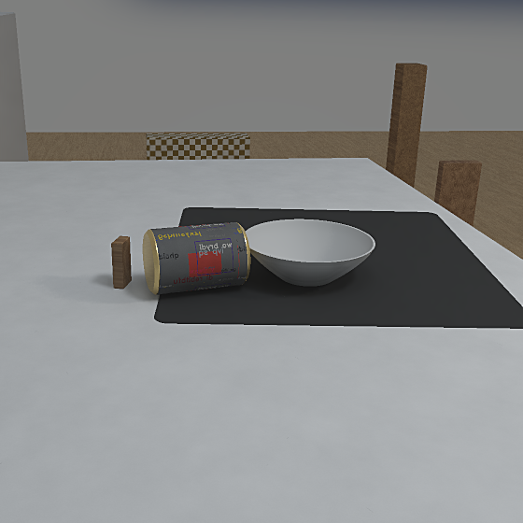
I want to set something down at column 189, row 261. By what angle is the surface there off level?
about 75°
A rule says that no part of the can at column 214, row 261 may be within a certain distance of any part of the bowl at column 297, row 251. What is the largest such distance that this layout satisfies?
about 0.2 inches
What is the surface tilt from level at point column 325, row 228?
about 57°
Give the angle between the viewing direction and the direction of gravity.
about 69°
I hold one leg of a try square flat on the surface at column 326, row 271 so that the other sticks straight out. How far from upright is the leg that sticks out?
about 49°
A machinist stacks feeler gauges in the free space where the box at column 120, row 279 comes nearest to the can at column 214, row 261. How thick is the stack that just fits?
about 0.6 inches
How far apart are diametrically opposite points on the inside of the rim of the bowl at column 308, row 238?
about 6.1 inches
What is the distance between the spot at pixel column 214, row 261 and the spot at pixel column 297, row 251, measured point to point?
about 6.4 inches
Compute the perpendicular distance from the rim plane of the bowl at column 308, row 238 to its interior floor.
about 1.7 inches
